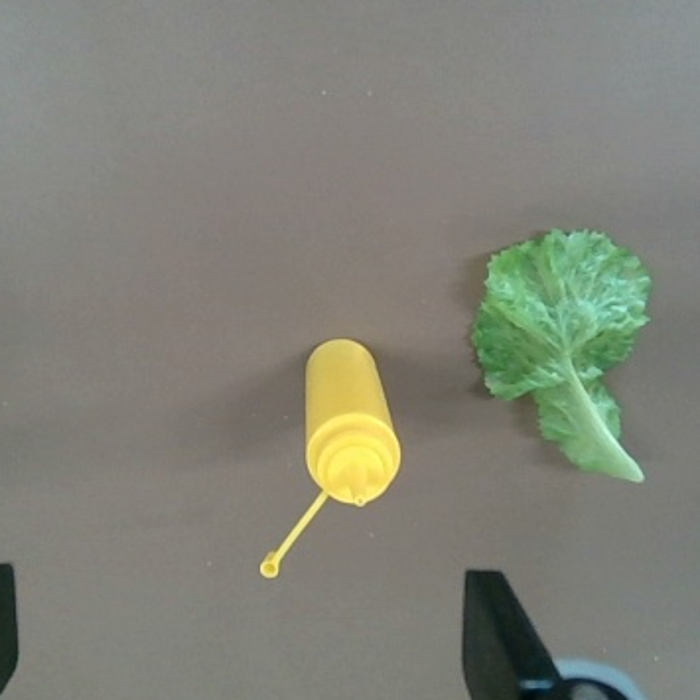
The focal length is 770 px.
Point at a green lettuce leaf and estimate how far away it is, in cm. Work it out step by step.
Position in the image: (560, 316)
Edges: (555, 441), (564, 232)
Apparent size = sqrt((564 - 555)^2 + (441 - 232)^2) = 209 px
Actual size: about 13.9 cm
Distance from the camera = focal length * actual size / apparent size = 770 * 13.9 / 209 = 51.2 cm
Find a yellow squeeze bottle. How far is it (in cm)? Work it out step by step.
Position in the image: (351, 442)
Edges: (306, 458), (392, 477)
Apparent size = sqrt((392 - 306)^2 + (477 - 458)^2) = 88 px
Actual size: about 4.4 cm
Distance from the camera = focal length * actual size / apparent size = 770 * 4.4 / 88 = 38.5 cm
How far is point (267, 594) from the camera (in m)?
0.57
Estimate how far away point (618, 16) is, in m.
0.46
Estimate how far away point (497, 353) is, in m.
0.51
